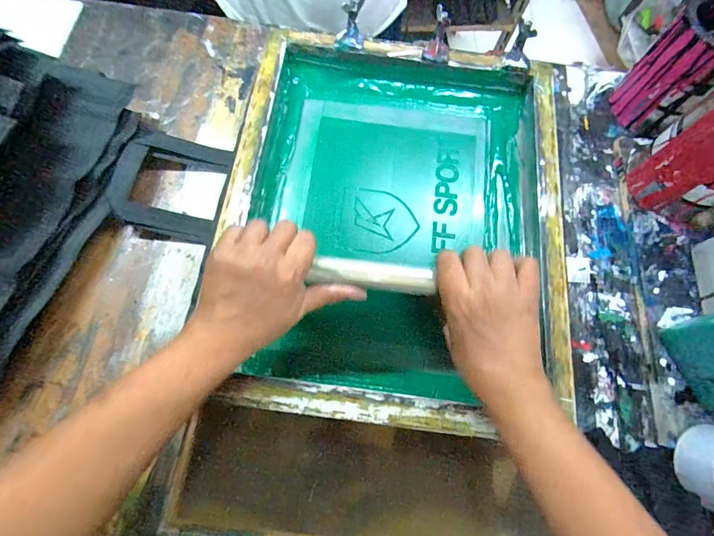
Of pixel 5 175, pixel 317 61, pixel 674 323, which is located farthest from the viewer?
pixel 317 61

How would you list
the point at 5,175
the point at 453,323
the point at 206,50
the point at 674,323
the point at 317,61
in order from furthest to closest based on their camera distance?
1. the point at 206,50
2. the point at 317,61
3. the point at 674,323
4. the point at 5,175
5. the point at 453,323

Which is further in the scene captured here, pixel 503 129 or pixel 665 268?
pixel 503 129

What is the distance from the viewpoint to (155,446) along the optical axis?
305mm

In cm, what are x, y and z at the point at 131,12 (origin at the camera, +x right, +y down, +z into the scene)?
(-32.5, -36.8, 55.9)

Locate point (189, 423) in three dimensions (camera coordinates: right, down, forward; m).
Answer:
(-0.176, 0.164, 0.408)

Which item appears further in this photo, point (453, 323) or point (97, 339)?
point (97, 339)

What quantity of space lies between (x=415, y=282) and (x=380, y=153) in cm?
24.8

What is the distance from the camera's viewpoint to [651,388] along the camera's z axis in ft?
1.44

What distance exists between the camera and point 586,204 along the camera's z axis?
52.7cm

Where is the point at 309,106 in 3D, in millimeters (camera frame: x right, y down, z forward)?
(-66, -225, 538)

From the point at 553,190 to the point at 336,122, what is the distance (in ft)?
0.99

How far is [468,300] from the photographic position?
1.089 feet

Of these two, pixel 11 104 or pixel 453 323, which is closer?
pixel 453 323

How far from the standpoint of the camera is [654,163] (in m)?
0.48

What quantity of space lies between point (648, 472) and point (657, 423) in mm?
52

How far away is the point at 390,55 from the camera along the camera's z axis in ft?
1.75

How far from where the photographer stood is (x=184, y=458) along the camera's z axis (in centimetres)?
39.9

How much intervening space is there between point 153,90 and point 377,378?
490 mm

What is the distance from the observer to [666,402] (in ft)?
1.40

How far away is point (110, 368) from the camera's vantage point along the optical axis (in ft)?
1.39

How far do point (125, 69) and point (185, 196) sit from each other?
201 millimetres

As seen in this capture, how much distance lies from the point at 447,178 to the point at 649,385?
341mm
